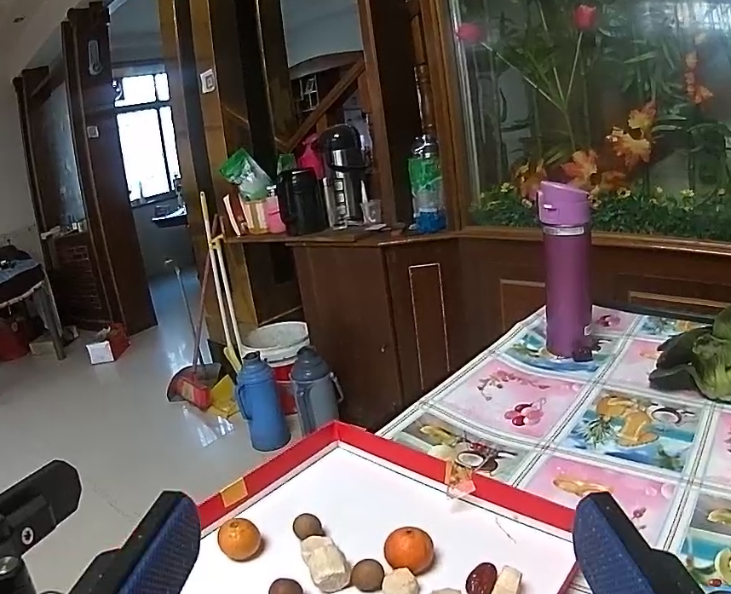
Question: How far does the camera sit from the spot at (233, 462)? Answer in feet.
Answer: 5.8 ft

Question: Could you estimate how far the spot at (70, 15) is from the camera? Answer in feet.
Answer: 9.3 ft

Question: How far back from the lens is the spot at (43, 146)? Answer in feet.
Answer: 12.8 ft

Question: The spot at (247, 43) — depth? Answer in feet.
Answer: 6.8 ft

Question: Tell me the distance from the viewpoint to the spot at (241, 333). Answer in feet.
Answer: 7.4 ft

Question: Checking: how far is the spot at (191, 192) from my camera right now? Answer in feet.
Answer: 7.4 ft

